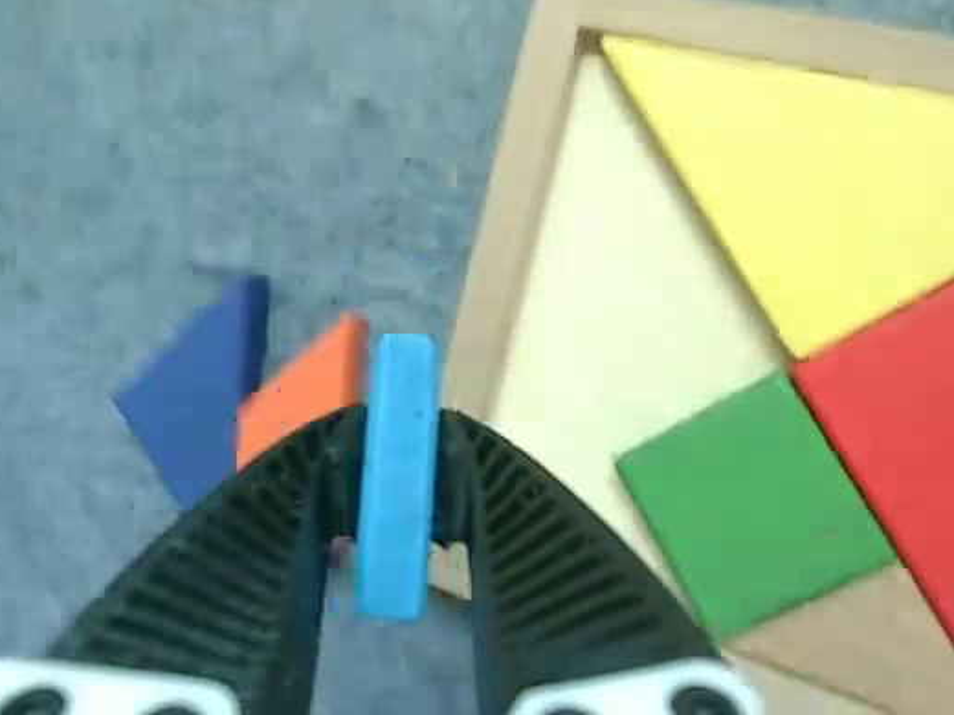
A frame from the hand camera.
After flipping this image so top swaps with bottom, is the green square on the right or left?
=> Right
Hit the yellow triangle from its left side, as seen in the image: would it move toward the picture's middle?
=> No
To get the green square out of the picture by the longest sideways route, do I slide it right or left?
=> Left
